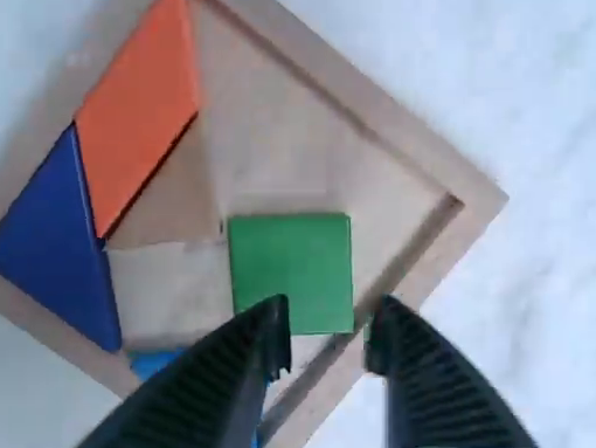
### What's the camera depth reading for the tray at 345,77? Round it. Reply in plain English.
Roughly 15 cm from the viewpoint.

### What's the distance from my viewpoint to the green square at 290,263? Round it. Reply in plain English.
Somewhere near 16 cm.

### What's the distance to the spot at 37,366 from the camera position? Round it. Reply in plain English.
Roughly 17 cm from the viewpoint.

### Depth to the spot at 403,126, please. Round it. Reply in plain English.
Approximately 15 cm.

